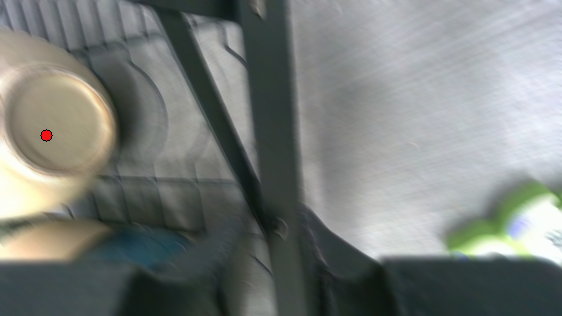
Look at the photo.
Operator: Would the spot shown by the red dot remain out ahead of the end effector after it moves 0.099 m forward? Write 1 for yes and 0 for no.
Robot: 0
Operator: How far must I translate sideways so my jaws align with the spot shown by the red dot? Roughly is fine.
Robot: 0.13 m left
